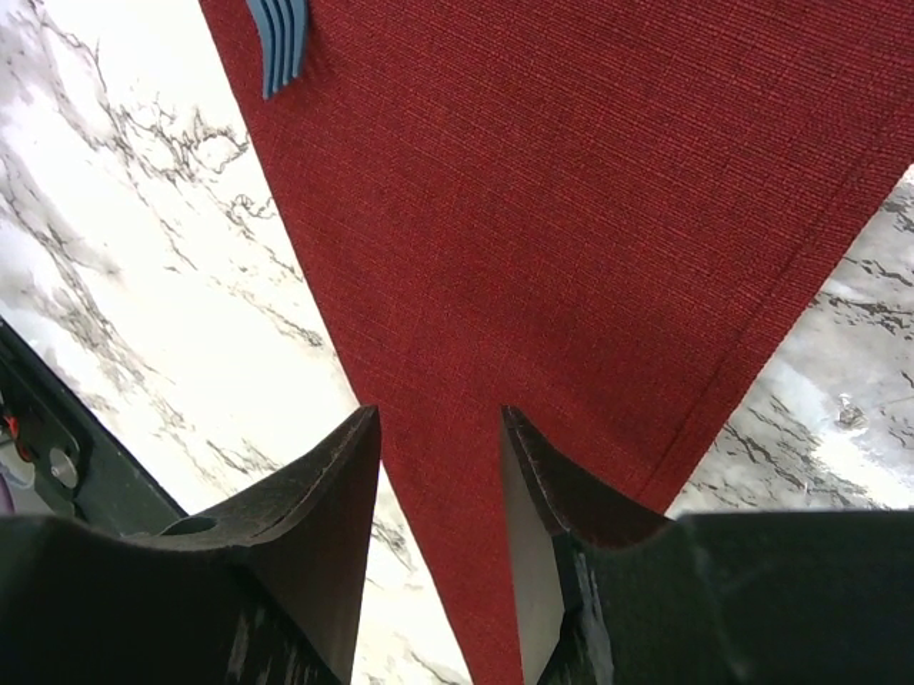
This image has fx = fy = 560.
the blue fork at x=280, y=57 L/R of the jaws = left
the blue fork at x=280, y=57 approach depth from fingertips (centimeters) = 11.5
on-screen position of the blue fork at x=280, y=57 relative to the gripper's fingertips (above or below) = above
